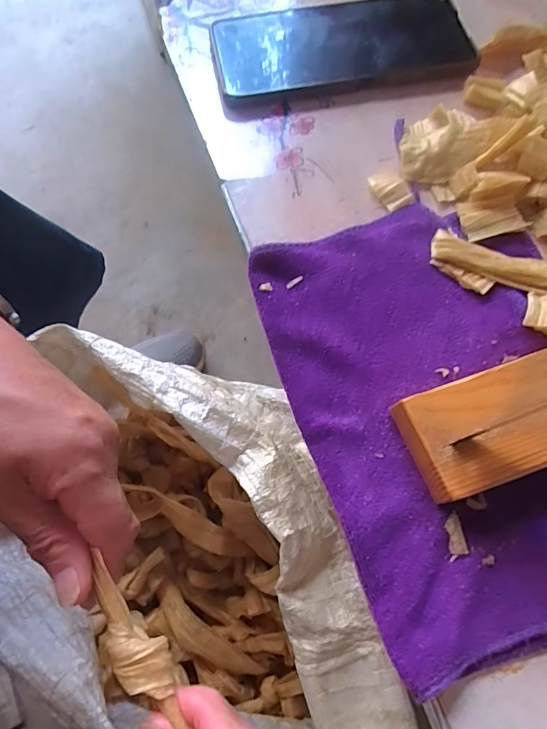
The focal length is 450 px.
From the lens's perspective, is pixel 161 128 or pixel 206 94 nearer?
pixel 206 94

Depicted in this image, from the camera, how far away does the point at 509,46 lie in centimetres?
31.7

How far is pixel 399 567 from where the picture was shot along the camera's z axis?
0.191 meters

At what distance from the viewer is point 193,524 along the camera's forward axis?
1.226 feet

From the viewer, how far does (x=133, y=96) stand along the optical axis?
0.984 meters

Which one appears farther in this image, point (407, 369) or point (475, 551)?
point (407, 369)

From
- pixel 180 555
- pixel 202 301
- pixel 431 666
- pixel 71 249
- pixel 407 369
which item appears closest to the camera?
pixel 431 666

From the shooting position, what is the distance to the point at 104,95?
3.213 feet

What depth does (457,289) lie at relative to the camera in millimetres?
245

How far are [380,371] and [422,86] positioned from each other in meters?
0.205

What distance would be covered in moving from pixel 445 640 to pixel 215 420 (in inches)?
6.97

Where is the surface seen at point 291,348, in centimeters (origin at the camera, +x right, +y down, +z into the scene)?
(0.8, -0.8, 22.5)

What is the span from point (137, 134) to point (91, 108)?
0.115 metres

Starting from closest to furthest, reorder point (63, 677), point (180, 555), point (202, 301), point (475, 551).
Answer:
point (475, 551) < point (63, 677) < point (180, 555) < point (202, 301)

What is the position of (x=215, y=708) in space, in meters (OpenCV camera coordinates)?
(-0.024, 0.141, 0.177)

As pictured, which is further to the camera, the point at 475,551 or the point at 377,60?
the point at 377,60

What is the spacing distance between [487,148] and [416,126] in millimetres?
45

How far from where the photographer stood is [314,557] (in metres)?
0.282

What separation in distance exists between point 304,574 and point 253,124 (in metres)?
0.289

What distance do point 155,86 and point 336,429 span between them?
1.063 m

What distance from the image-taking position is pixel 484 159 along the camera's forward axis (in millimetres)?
271

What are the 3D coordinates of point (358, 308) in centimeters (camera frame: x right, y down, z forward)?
(4.2, -2.8, 23.6)

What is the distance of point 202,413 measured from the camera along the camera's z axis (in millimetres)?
299
